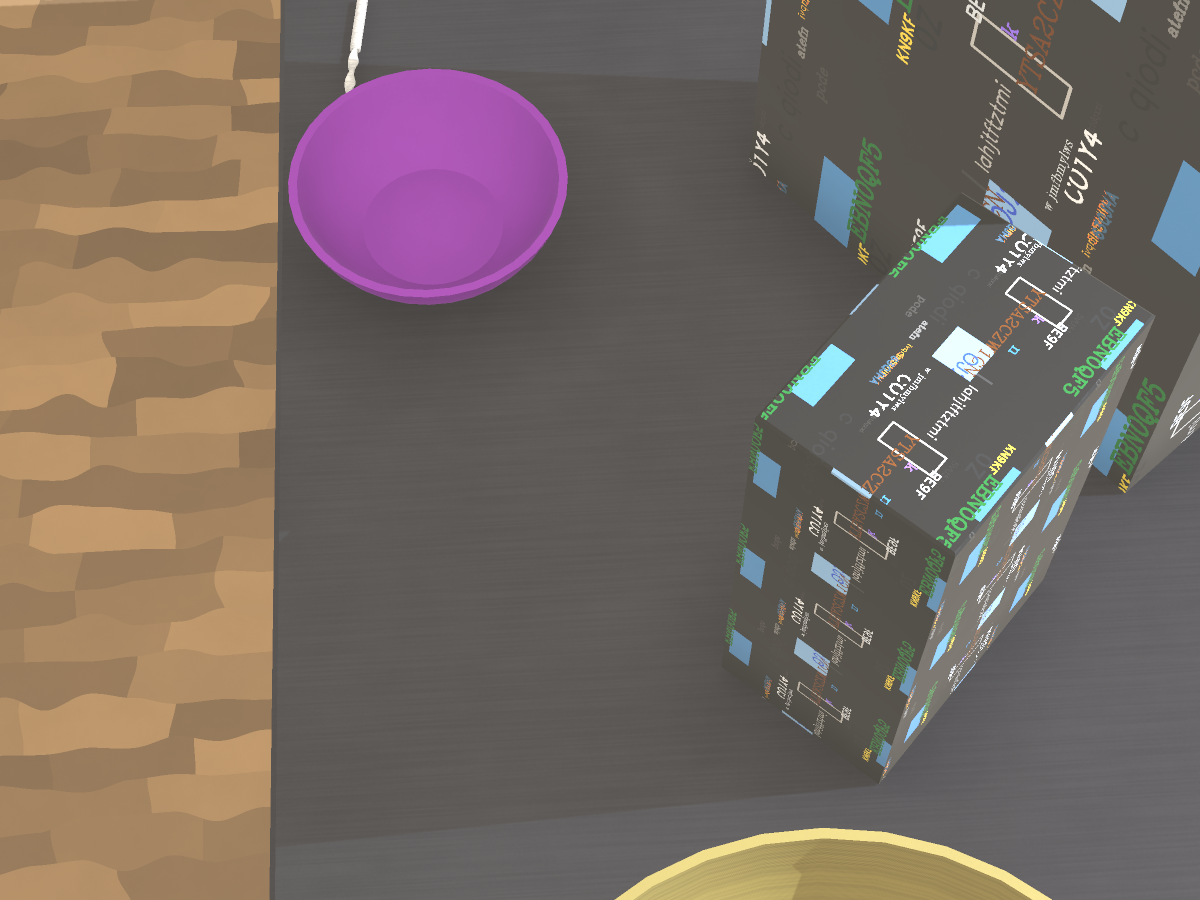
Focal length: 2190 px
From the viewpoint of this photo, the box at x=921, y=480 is 552 mm away.
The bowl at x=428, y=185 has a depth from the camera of 790 mm.
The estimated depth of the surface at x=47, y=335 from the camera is 1638 mm.
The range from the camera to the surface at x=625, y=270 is 777 mm.
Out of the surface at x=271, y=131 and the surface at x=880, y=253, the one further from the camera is the surface at x=271, y=131.
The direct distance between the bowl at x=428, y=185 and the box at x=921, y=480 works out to 296 mm.
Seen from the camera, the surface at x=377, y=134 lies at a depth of 786 mm.
